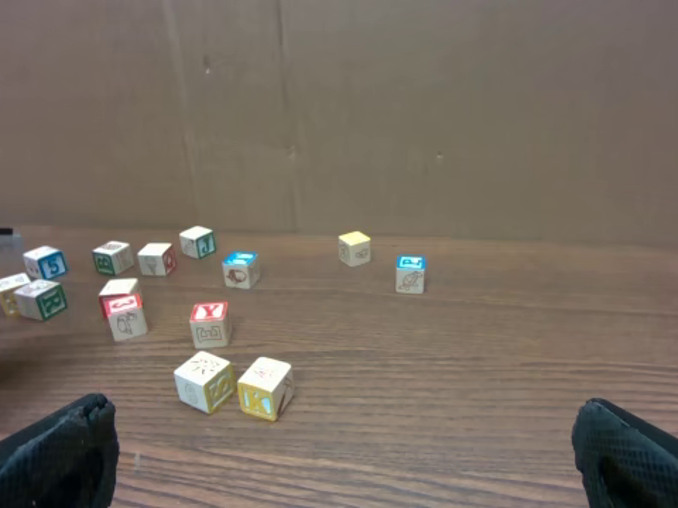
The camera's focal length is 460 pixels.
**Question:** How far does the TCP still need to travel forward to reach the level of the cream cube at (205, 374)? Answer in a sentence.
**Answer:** Ignoring sideways offset, the cream cube at (205, 374) is ahead of the fingertips along the gripper's axis by 195 mm.

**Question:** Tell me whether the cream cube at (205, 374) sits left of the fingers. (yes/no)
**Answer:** Yes.

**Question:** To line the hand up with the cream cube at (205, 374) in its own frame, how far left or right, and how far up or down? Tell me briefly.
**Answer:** Go 112 mm to the left and 150 mm down.

